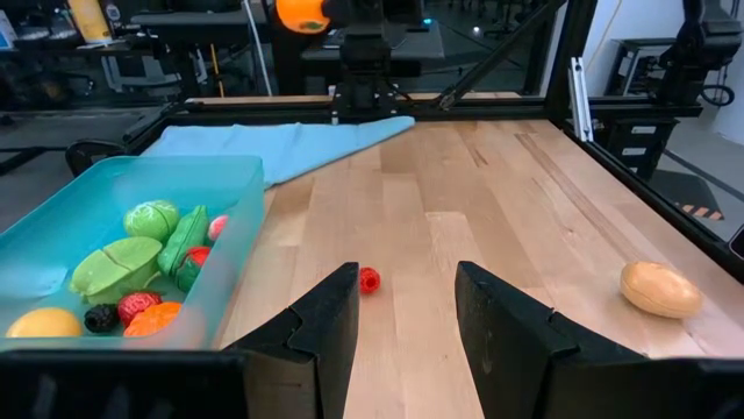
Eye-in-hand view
**Question:** My fingers vs the red strawberry at (141, 300): how far apart, left to right?
**Answer:** left by 19.3 cm

**Question:** For alignment with the fruit at (50, 321), would you move the gripper left or right?
**Answer:** left

**Question:** What forward distance along the gripper's pointing direction separates the fingertips from the fruit at (50, 321)?
**Answer:** around 12.0 cm

